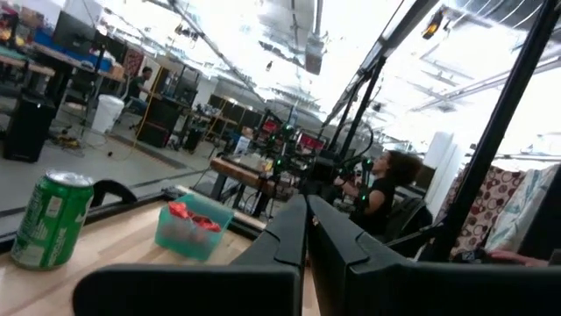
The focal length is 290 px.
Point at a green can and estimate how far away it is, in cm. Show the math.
Position in the image: (51, 224)
Opposite edges: (36, 268), (70, 172)
Size in the image = sqrt((70 - 36)^2 + (268 - 172)^2) = 102 px
Real size ≈ 12.7 cm
Distance from the camera = focal length * real size / size in the image = 290 * 12.7 / 102 = 36.1 cm
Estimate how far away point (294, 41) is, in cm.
525.4
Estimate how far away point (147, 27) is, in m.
5.200
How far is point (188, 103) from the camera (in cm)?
554.5
